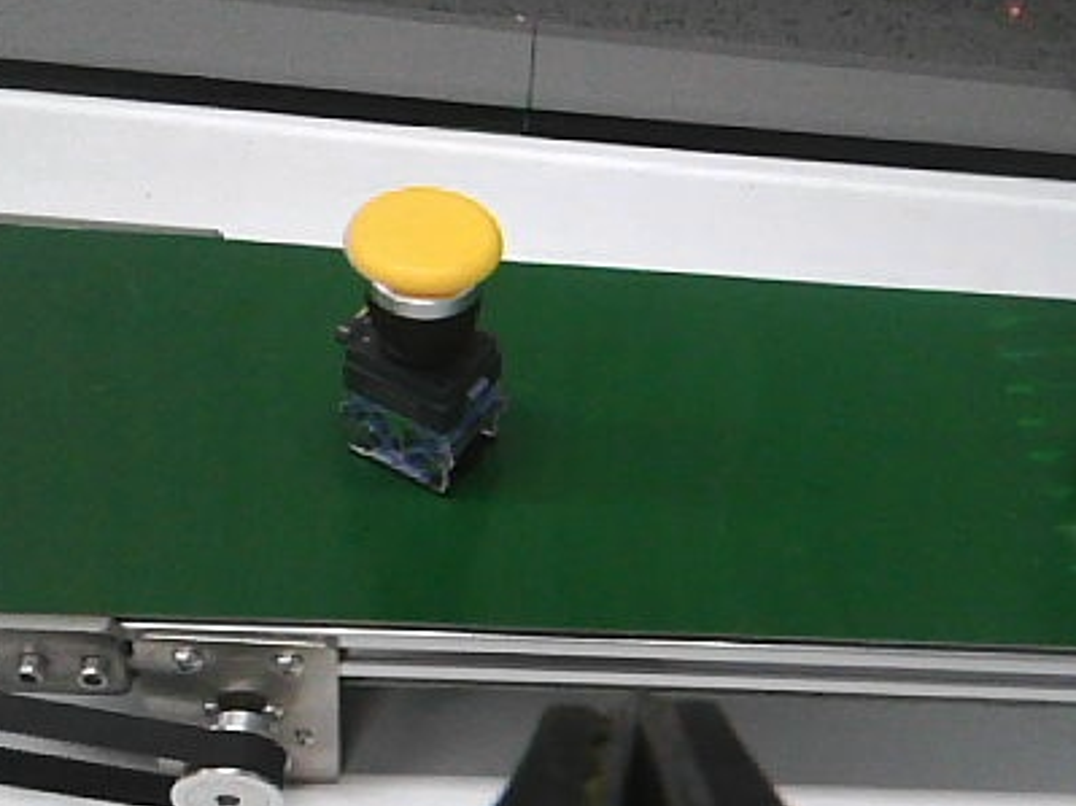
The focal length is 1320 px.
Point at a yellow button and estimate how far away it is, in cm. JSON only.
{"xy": [427, 243], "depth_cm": 32.1}
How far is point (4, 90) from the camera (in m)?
0.573
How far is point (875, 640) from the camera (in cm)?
34.6
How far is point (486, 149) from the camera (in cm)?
58.9
